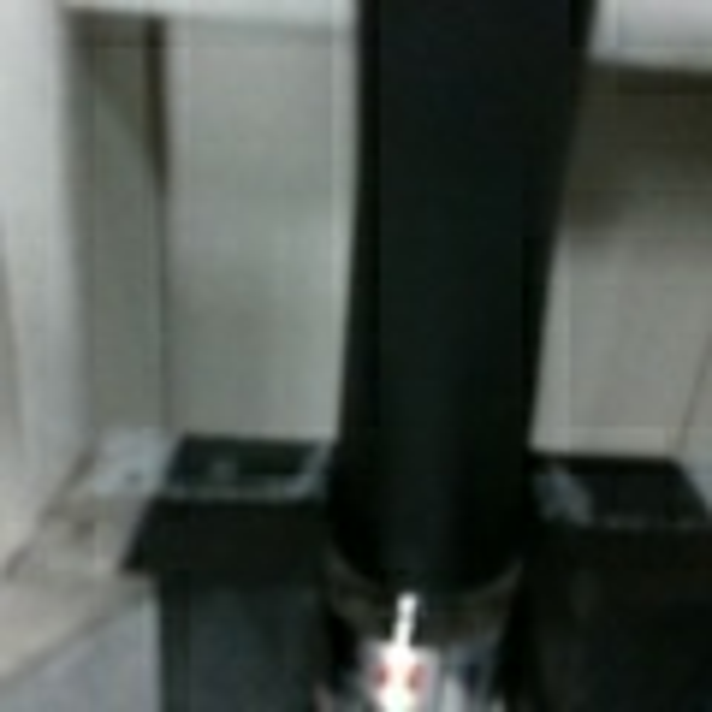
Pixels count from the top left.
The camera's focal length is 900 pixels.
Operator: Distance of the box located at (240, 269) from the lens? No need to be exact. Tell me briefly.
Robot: The box located at (240, 269) lies at roughly 83 millimeters from the camera.
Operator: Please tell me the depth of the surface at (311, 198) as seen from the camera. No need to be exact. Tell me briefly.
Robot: The camera is separated from the surface at (311, 198) by 79 millimeters.
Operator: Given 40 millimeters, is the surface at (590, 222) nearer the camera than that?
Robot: no
